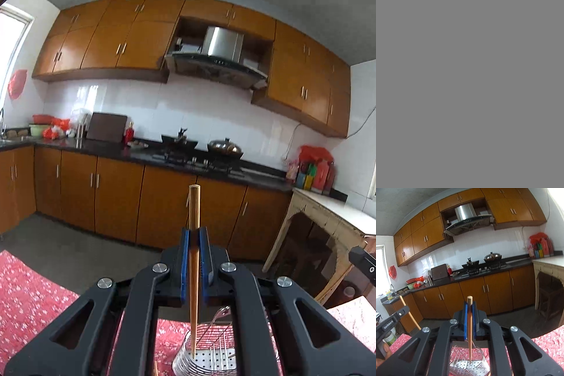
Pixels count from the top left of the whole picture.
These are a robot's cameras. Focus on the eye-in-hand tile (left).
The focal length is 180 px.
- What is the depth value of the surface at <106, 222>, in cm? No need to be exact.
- 134 centimeters
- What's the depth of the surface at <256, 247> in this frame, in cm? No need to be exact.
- 142 centimeters
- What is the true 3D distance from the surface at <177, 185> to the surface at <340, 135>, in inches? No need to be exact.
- 72 inches
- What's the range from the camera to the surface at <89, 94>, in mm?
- 1565 millimeters
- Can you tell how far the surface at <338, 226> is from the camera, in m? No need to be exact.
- 0.69 meters
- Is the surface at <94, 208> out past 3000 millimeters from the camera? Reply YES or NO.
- NO
